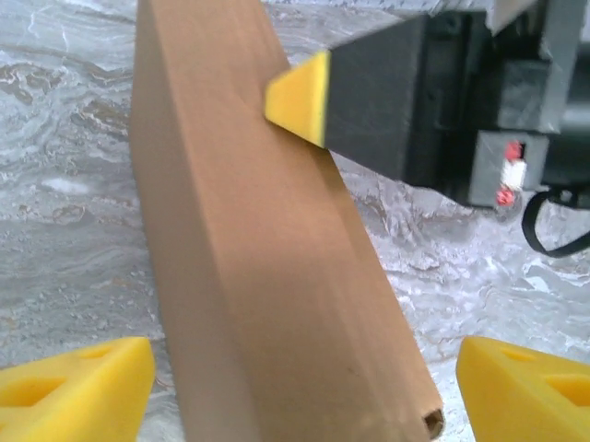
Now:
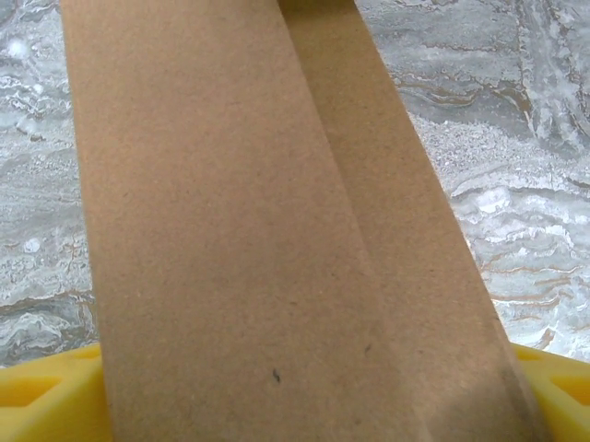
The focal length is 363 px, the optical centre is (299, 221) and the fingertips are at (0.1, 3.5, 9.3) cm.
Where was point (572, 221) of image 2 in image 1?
[413, 293]
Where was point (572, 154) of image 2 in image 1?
[410, 248]
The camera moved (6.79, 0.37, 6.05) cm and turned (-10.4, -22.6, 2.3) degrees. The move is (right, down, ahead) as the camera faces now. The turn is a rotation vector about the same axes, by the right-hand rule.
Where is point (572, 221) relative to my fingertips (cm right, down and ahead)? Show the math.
Match in image 1: (413, 293)
Lens distortion: small, but there's too little parallax to triangulate reliably
Estimated depth ≈ 23.4 cm
Right of the camera ≈ 17.8 cm
Down from the camera ≈ 0.0 cm
Offset = (right, down, depth) - fingertips = (17.8, 0.0, 23.4) - (0.1, 3.5, 9.3) = (17.7, -3.5, 14.1) cm
Between the fingers? no
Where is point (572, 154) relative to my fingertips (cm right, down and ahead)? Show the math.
Match in image 1: (410, 248)
Lens distortion: small, but there's too little parallax to triangulate reliably
Estimated depth ≈ 24.9 cm
Right of the camera ≈ 19.0 cm
Down from the camera ≈ -4.7 cm
Offset = (right, down, depth) - fingertips = (19.0, -4.7, 24.9) - (0.1, 3.5, 9.3) = (18.9, -8.2, 15.6) cm
Between the fingers? no
